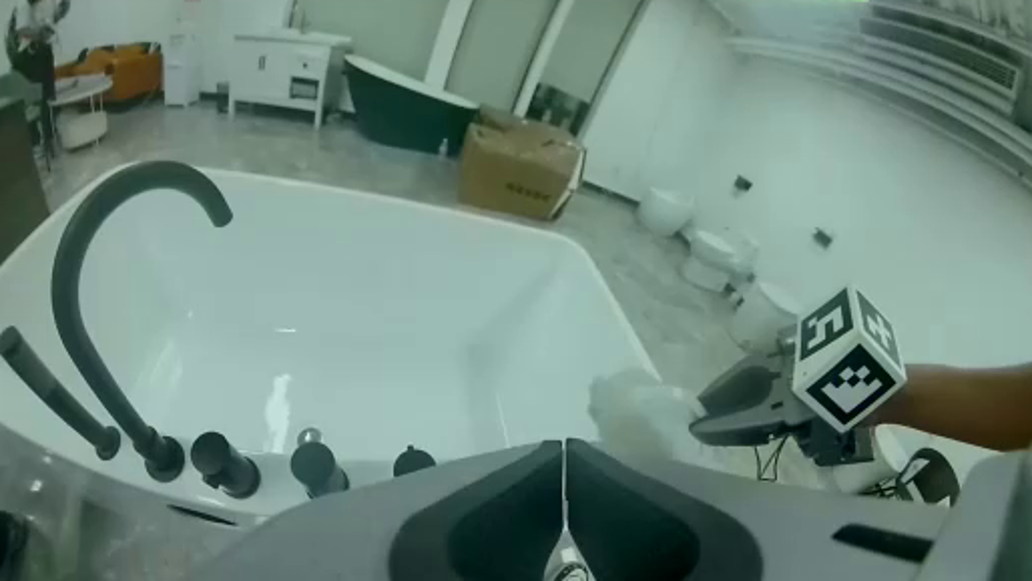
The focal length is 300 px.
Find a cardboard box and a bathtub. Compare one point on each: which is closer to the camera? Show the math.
Cardboard box: at (525, 167), depth: about 206.7 cm
Bathtub: at (390, 324), depth: about 88.5 cm
Compare the depths: 88.5 < 206.7
Closer: bathtub
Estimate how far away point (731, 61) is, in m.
3.014
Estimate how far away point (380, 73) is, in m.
2.090
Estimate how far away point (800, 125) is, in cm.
239.5
